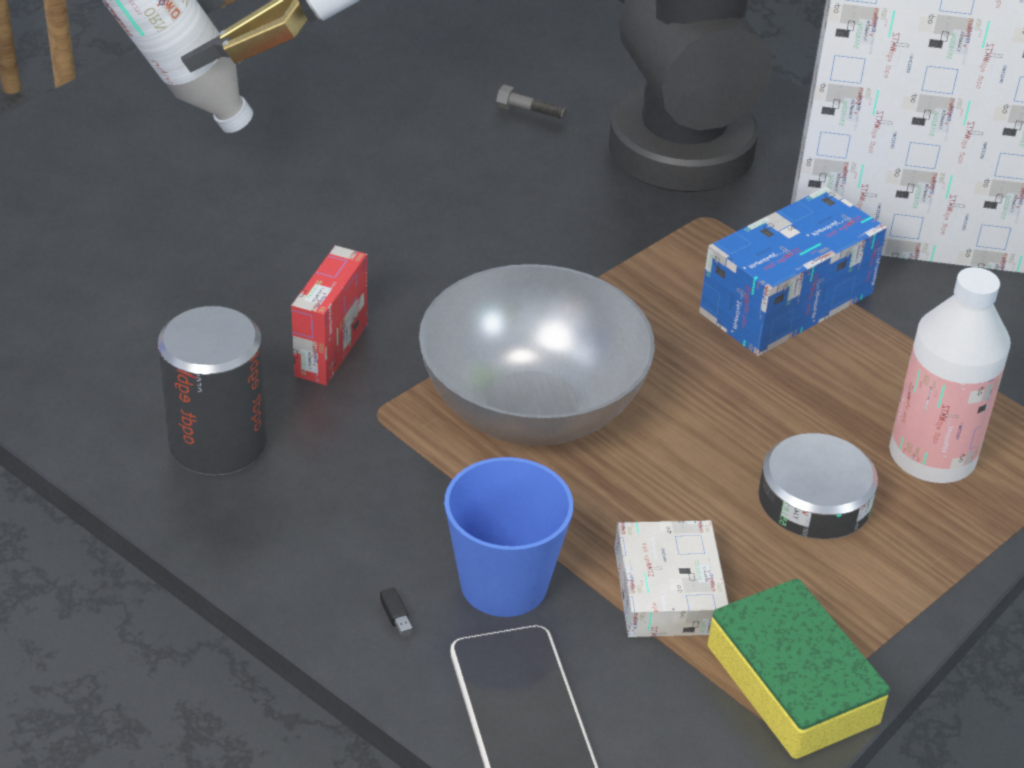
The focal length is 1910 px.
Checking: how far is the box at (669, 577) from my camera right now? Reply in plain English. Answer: 1.34 metres or so.
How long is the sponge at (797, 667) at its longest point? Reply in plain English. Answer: It comes to about 0.12 metres.
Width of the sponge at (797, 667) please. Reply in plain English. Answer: Best guess: 0.08 metres.
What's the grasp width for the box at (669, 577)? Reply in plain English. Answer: About 0.07 metres, judging by the image.
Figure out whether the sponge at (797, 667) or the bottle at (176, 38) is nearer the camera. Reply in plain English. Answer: The sponge is closer to the camera.
